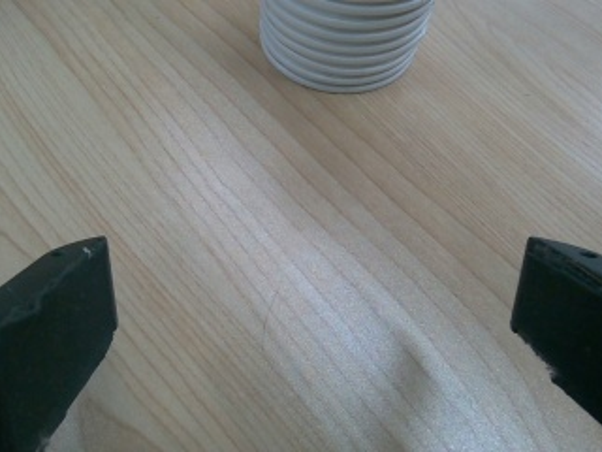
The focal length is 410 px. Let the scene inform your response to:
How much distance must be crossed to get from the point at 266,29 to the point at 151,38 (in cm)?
5.6

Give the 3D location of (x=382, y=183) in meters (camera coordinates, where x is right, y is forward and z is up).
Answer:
(0.031, 0.157, 0.016)

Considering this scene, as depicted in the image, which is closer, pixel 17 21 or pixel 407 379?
pixel 407 379

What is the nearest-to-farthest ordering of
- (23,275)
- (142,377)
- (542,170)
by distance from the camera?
(23,275) → (142,377) → (542,170)

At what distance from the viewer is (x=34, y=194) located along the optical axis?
142 millimetres

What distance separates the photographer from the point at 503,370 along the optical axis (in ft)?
0.423

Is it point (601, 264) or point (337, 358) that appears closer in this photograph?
point (601, 264)

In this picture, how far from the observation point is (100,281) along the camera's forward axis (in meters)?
0.080

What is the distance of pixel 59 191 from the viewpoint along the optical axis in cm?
14.4

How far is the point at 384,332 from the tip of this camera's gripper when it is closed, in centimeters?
4.1

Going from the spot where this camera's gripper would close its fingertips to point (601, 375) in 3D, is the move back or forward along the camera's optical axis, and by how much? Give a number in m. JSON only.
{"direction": "back", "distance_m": 0.041}

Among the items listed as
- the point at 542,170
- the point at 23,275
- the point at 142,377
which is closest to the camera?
the point at 23,275

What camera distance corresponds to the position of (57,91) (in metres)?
0.166

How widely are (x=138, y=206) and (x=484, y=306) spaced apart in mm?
123

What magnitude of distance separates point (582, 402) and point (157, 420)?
0.332 feet

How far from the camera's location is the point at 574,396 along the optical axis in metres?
0.077

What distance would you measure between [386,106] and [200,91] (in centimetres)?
7.9

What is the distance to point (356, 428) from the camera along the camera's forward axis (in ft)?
0.385

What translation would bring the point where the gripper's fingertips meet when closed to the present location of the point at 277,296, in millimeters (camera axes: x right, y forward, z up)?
(-10, 20, -17)

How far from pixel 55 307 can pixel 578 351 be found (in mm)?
91

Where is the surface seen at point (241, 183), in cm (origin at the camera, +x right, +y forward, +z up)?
(-2.2, 15.2, 1.6)

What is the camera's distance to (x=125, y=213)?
0.466 feet

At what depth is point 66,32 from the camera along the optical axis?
0.598 ft

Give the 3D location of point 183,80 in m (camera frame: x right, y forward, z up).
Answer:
(-0.051, 0.174, 0.063)

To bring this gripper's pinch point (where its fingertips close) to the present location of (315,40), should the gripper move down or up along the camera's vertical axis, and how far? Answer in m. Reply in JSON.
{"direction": "up", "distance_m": 0.077}

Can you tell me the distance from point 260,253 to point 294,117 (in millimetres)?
62

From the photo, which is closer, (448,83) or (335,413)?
(335,413)
